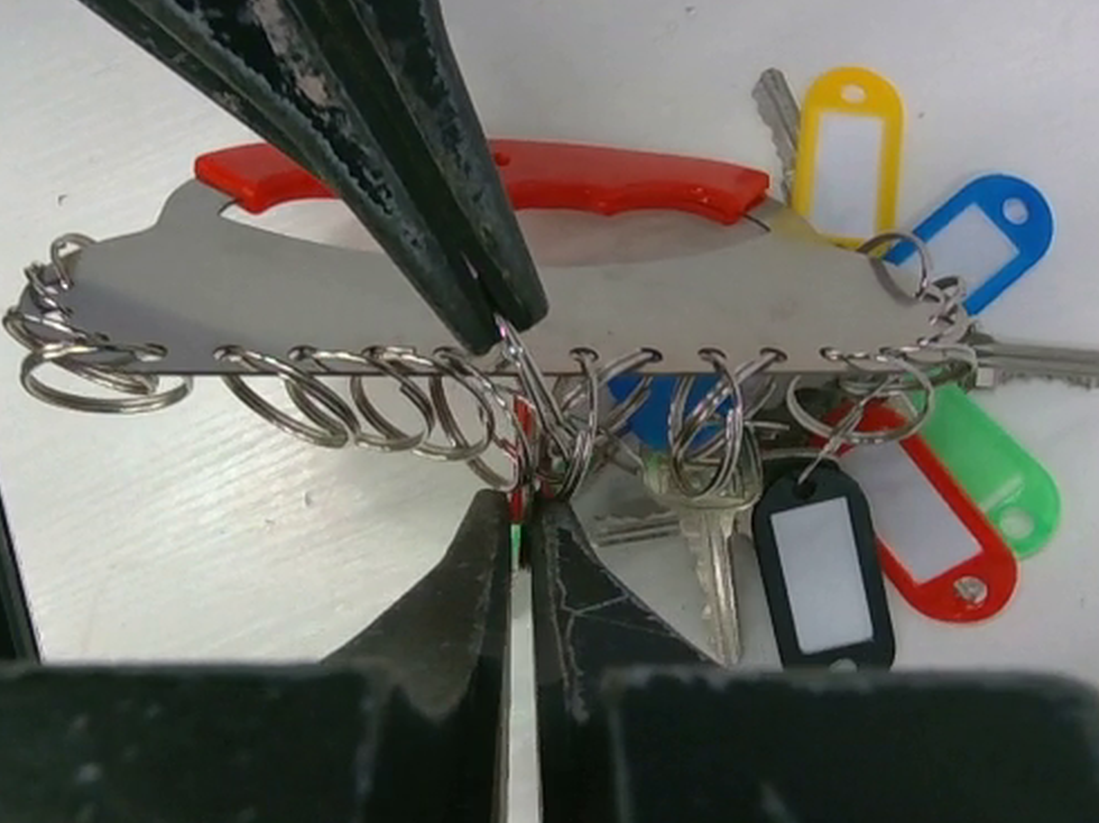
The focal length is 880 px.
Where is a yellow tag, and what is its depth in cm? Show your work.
Pixel: (853, 117)
Opposite edges: (797, 152), (898, 160)
Size in the image = √((898 - 797)² + (160 - 152)²) = 101 px
Real size ≈ 2.2 cm
Distance from the camera = focal length · real size / size in the image = 880 · 2.2 / 101 = 19.2 cm
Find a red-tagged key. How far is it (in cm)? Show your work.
Pixel: (947, 559)
Opposite edges: (882, 564), (965, 496)
Size in the image = √((965 - 882)² + (564 - 496)²) = 107 px
Real size ≈ 2.2 cm
Distance from the camera = focal length · real size / size in the image = 880 · 2.2 / 107 = 18.1 cm
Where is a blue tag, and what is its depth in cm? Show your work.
Pixel: (987, 236)
Opposite edges: (955, 193), (1022, 272)
Size in the image = √((1022 - 955)² + (272 - 193)²) = 104 px
Real size ≈ 2.2 cm
Distance from the camera = focal length · real size / size in the image = 880 · 2.2 / 104 = 18.6 cm
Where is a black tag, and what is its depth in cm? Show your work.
Pixel: (813, 528)
Opposite edges: (764, 579), (878, 556)
Size in the image = √((878 - 764)² + (579 - 556)²) = 116 px
Real size ≈ 2.3 cm
Distance from the camera = focal length · real size / size in the image = 880 · 2.3 / 116 = 17.4 cm
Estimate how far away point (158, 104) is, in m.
0.22
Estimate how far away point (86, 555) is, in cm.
19.6
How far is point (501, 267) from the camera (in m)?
0.10
